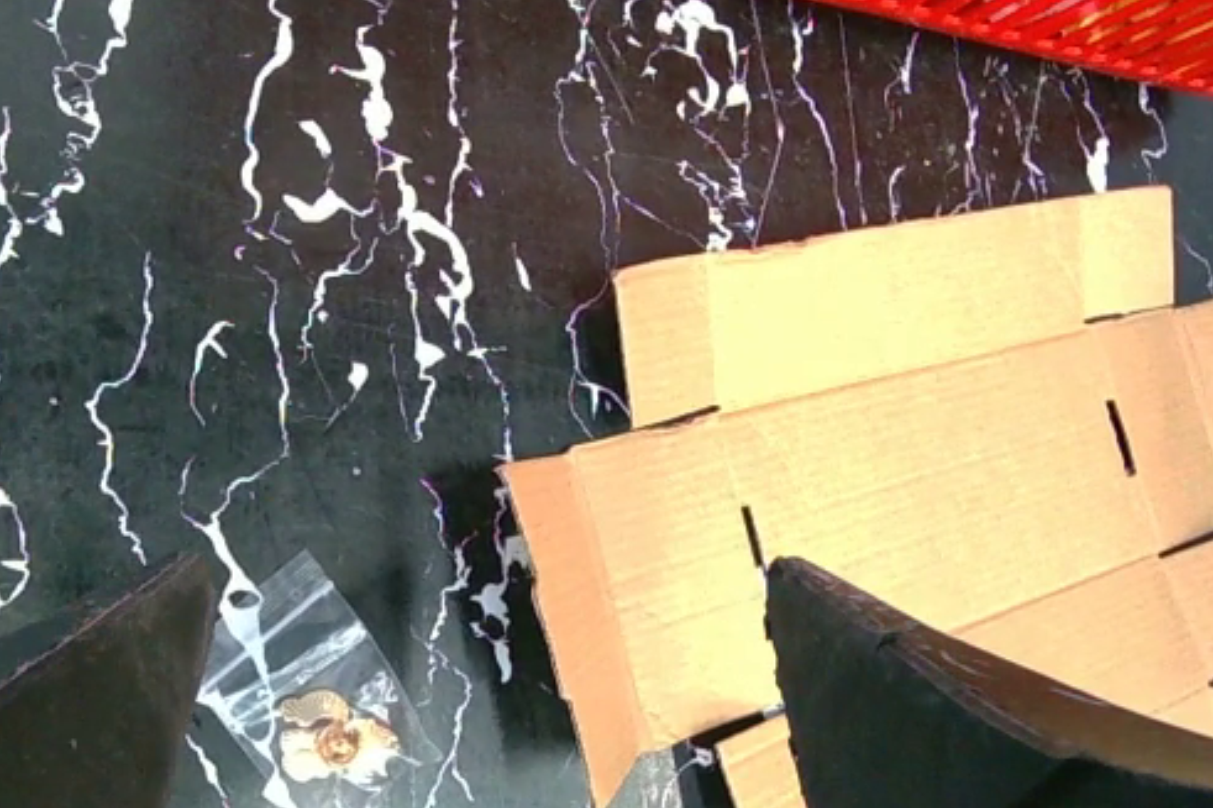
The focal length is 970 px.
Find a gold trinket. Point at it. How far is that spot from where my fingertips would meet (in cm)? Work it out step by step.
Where the fingertips would meet: at (482, 576), depth ≈ 14.9 cm
Gold trinket: at (319, 730), depth ≈ 23.9 cm
Forward = object depth - fingertip depth = 23.9 - 14.9 = 9.0 cm
Right of the fingertips ≈ -4.2 cm
Down from the fingertips ≈ 5.0 cm
Total distance = √(forward² + right² + down²) = √(9.0² + (-4.2)² + 5.0²) = 11.1 cm
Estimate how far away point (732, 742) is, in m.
0.273
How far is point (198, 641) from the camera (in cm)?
14.6
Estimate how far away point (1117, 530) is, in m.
0.356
